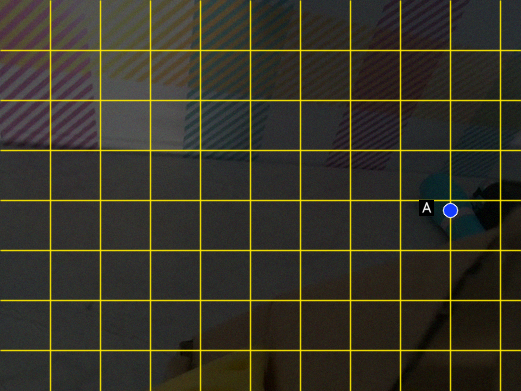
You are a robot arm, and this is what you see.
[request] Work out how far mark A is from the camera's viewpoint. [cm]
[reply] 41.1 cm
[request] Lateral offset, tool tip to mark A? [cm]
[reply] right 19.2 cm
